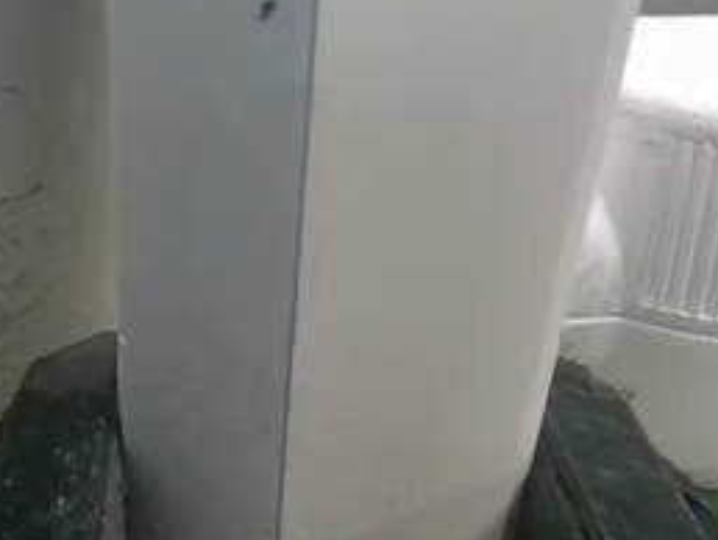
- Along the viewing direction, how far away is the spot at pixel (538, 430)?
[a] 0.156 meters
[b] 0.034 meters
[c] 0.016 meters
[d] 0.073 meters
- d
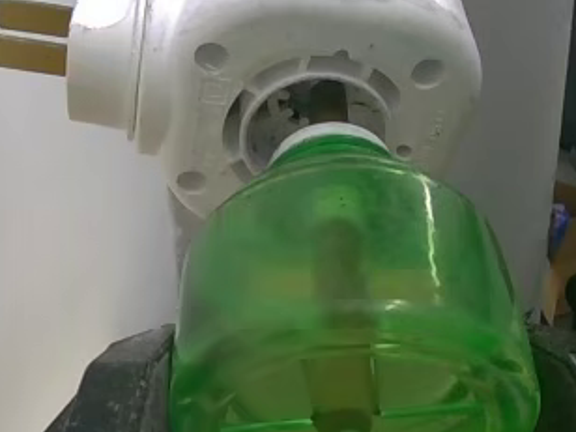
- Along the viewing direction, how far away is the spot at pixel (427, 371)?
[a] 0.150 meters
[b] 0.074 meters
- b
